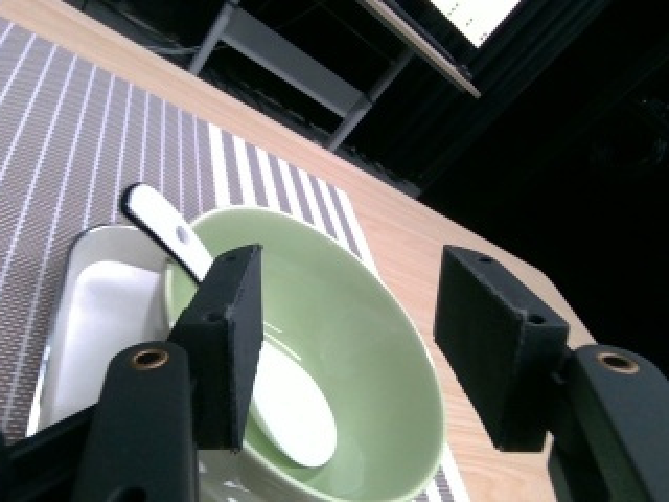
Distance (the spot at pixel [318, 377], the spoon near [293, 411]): 4 cm.
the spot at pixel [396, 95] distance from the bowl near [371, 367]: 245 cm.
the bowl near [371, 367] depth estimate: 21 cm.
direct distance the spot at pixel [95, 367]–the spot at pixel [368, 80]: 225 cm.
